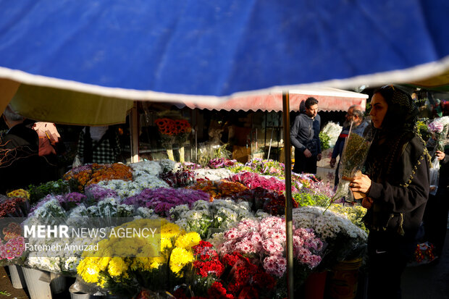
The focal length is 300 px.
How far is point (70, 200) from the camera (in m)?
2.87
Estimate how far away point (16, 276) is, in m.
3.36
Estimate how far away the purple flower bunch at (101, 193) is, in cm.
294.5
